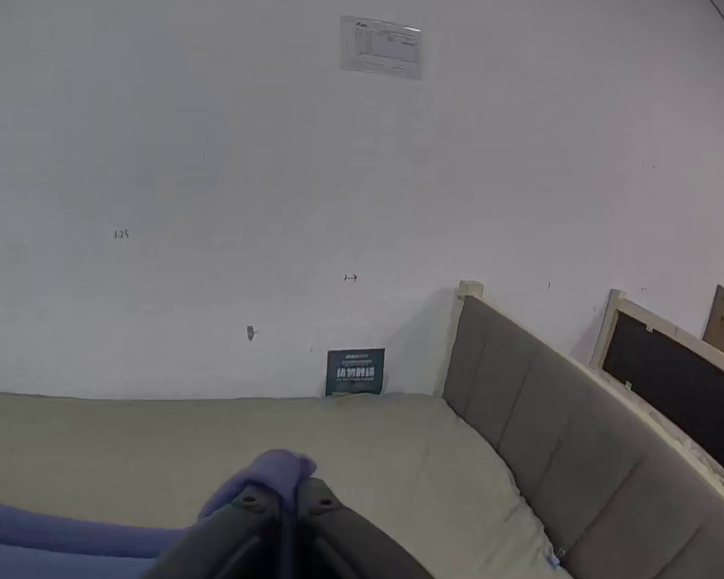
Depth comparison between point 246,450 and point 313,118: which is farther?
Point 313,118 is more distant.
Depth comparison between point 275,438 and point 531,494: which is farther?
Point 275,438 is more distant.
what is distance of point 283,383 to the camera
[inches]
About 39.2 inches.
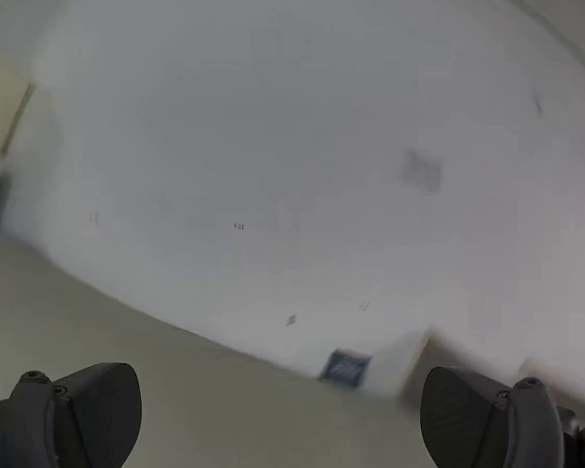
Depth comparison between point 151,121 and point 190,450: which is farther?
Point 151,121 is more distant.
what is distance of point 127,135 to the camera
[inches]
About 45.0 inches.
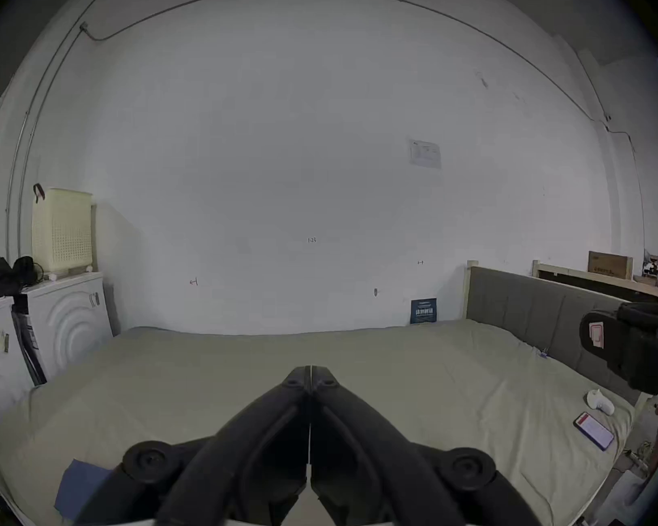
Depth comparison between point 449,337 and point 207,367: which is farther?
Point 449,337 is more distant.
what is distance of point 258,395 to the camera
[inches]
About 22.8 inches.
